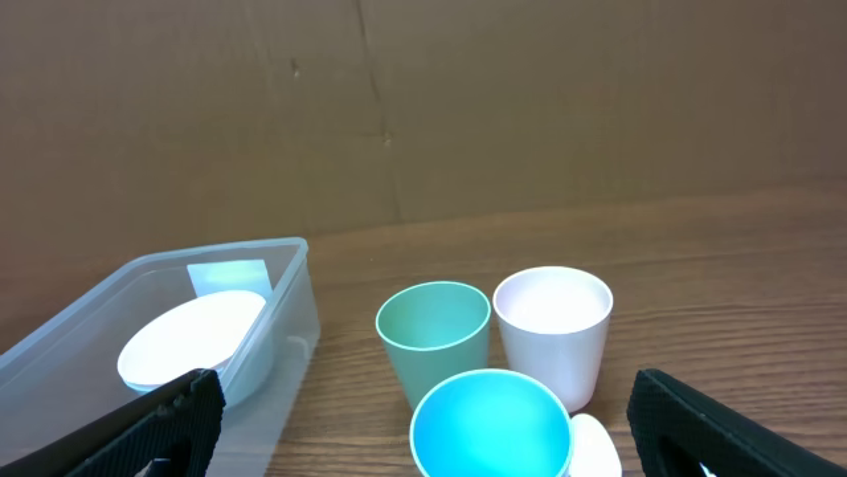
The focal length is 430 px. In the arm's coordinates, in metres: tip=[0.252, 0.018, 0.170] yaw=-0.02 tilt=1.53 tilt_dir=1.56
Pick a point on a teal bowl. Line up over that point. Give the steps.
Teal bowl: pixel (490, 431)
Spot straight below the gripper: below the image
Error right in the image ~ 0.019 m
Error up in the image ~ 0.098 m
Image right, in the arm's axes = (cos(yaw), sin(yaw)) = (cos(-0.02), sin(-0.02)) = (1.000, -0.020)
Image up, in the arm's axes = (-sin(yaw), cos(yaw)) = (0.020, 1.000)
Move = error right * image right + error up * image up = 0.019 * (1.000, -0.020) + 0.098 * (0.020, 1.000) = (0.021, 0.098) m
New position = tip + move = (0.252, 0.018) + (0.021, 0.098) = (0.273, 0.116) m
Length of the move = sqrt(0.021**2 + 0.098**2) = 0.100 m
Lined up before moving (within 0.02 m)? 0.100 >= 0.02, so no
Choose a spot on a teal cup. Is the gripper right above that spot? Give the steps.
Teal cup: pixel (433, 317)
Spot straight below the gripper: below the image
Error right in the image ~ -0.010 m
Error up in the image ~ 0.200 m
Image right, in the arm's axes = (cos(yaw), sin(yaw)) = (cos(-0.02), sin(-0.02)) = (1.000, -0.020)
Image up, in the arm's axes = (-sin(yaw), cos(yaw)) = (0.020, 1.000)
Move = error right * image right + error up * image up = -0.010 * (1.000, -0.020) + 0.200 * (0.020, 1.000) = (-0.006, 0.200) m
New position = tip + move = (0.252, 0.018) + (-0.006, 0.200) = (0.246, 0.218) m
Length of the move = sqrt((-0.006)**2 + 0.200**2) = 0.200 m
Lined up (within 0.02 m)? 0.200 >= 0.02, so no
